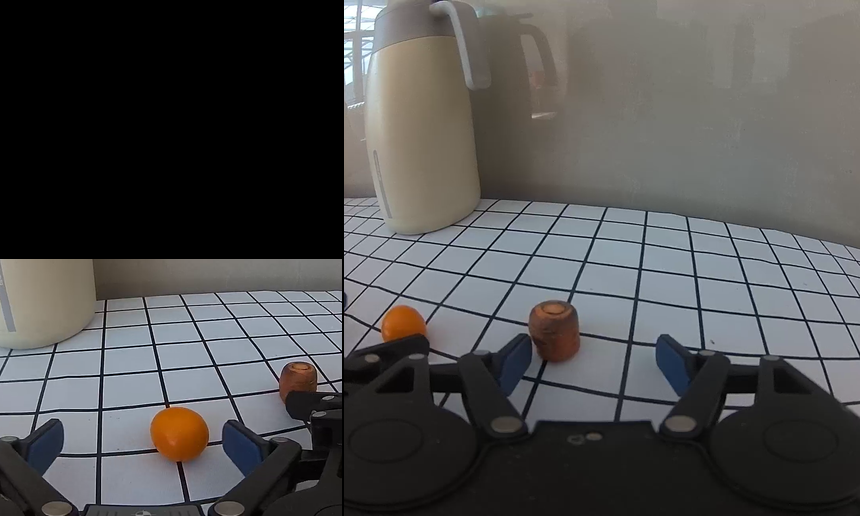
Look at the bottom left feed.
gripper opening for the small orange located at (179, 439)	1.3in
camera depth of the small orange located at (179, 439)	6.0in
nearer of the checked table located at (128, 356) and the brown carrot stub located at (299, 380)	the brown carrot stub
